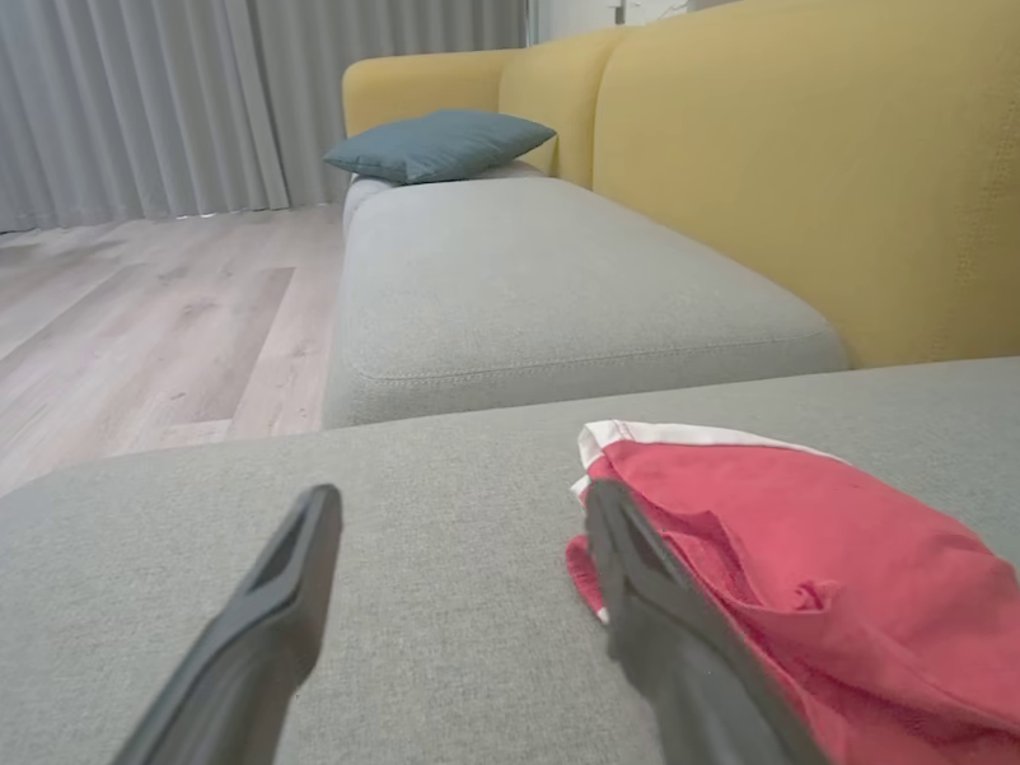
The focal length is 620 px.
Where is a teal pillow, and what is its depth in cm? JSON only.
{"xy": [439, 148], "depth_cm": 155.5}
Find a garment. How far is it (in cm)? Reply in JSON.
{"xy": [976, 740], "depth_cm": 16.6}
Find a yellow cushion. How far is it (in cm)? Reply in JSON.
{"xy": [943, 138], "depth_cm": 55.6}
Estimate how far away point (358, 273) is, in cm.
91.6
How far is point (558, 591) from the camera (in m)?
0.276
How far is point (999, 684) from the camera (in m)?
0.172
